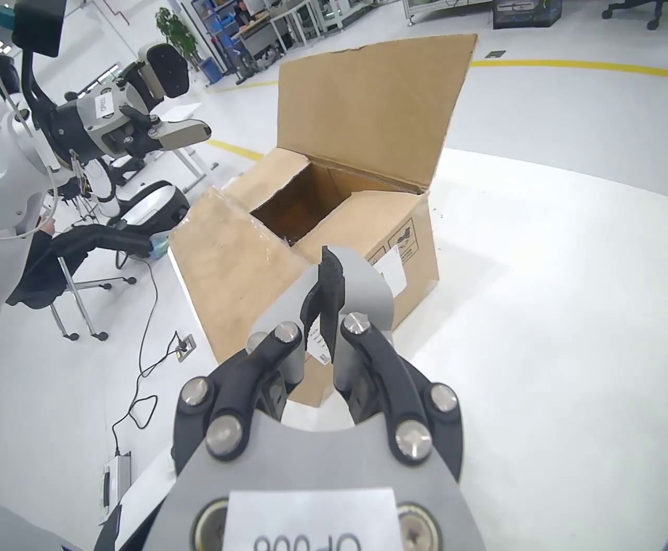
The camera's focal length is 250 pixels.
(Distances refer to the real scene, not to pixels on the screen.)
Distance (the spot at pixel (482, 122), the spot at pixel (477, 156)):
129 cm
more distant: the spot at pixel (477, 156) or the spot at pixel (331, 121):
The spot at pixel (477, 156)
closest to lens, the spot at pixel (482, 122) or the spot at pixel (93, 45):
The spot at pixel (482, 122)
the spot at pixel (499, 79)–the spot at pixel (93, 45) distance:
682 cm
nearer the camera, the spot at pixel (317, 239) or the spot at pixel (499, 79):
The spot at pixel (317, 239)
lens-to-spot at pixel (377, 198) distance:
26 cm
